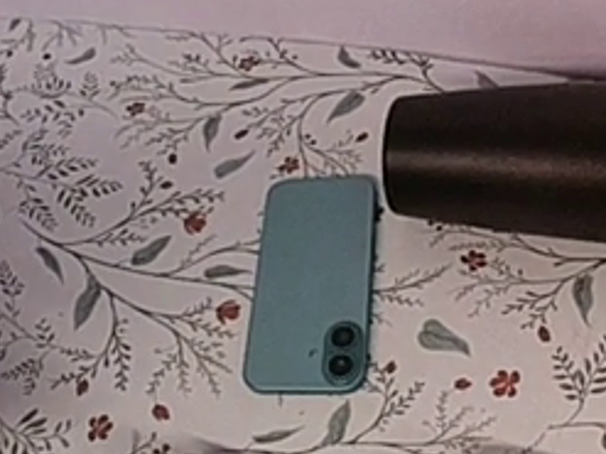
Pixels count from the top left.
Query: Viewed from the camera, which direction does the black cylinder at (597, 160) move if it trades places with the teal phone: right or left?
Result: left
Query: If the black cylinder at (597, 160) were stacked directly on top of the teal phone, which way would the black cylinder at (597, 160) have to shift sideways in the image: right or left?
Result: left
